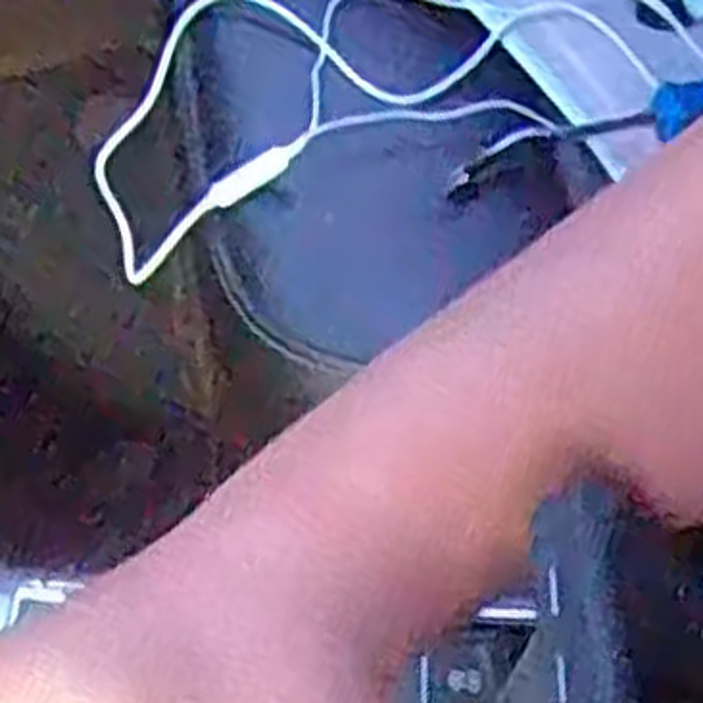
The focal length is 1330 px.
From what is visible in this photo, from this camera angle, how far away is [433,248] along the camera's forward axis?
47.2cm

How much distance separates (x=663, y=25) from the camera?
53.4cm

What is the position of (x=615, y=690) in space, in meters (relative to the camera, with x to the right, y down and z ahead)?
(0.043, 0.055, 0.209)

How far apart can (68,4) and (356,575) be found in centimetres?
34.9

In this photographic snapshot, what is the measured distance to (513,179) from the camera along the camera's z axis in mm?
476

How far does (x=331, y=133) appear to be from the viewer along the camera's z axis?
46.3 centimetres

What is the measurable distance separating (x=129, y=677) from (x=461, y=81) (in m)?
0.328

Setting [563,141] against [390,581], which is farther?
[563,141]

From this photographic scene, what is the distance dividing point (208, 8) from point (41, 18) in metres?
0.063

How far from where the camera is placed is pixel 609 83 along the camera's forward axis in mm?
505

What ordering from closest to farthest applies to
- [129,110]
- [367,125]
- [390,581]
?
[390,581] < [367,125] < [129,110]

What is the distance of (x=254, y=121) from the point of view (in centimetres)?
50.2

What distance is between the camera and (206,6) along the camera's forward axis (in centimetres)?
51.0

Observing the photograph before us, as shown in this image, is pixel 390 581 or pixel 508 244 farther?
pixel 508 244

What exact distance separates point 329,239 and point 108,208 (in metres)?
0.096

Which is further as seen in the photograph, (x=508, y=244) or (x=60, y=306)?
(x=60, y=306)

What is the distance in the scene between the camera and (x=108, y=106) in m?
0.515

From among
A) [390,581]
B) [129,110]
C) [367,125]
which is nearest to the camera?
[390,581]

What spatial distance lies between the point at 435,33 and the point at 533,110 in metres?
0.049

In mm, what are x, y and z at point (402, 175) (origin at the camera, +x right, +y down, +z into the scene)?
(18, -61, 469)

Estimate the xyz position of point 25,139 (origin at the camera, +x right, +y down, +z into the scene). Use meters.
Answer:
(-0.123, -0.080, 0.518)

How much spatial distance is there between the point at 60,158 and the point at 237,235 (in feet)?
0.301

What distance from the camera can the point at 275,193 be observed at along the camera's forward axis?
46.7 centimetres
